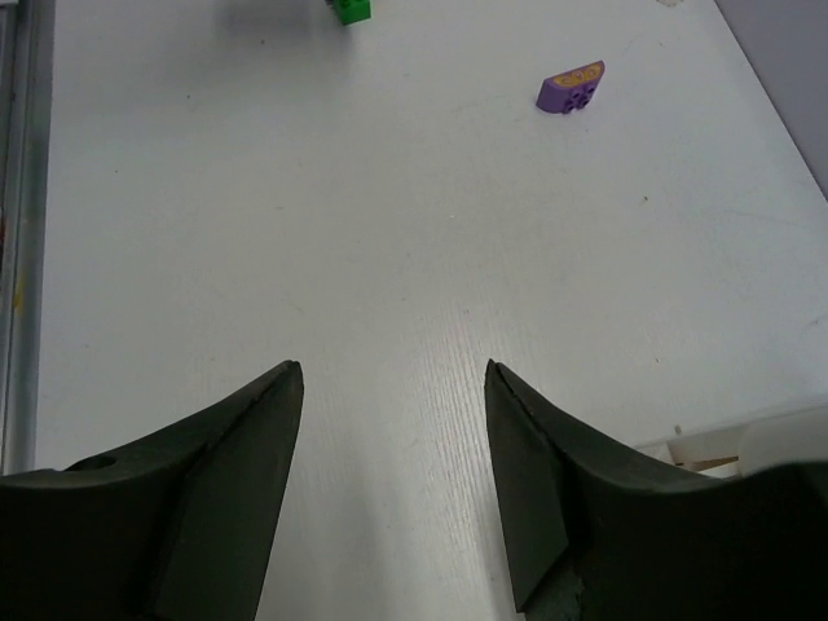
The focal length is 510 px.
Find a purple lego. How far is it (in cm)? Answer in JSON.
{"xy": [567, 91], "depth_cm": 46.5}
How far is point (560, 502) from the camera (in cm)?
7.7
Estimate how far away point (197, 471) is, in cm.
7.8
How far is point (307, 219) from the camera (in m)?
0.446
